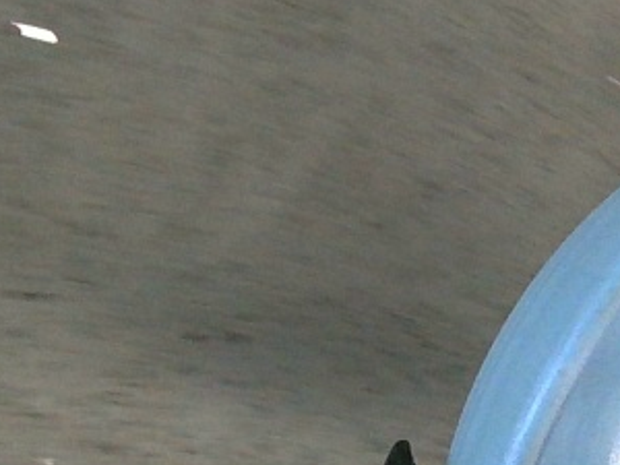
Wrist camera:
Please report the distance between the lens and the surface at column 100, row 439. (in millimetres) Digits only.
234
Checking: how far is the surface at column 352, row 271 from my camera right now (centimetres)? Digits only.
28
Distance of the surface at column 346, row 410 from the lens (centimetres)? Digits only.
26
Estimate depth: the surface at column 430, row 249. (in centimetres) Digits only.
29
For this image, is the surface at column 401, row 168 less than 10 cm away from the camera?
No
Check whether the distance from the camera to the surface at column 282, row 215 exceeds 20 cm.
Yes
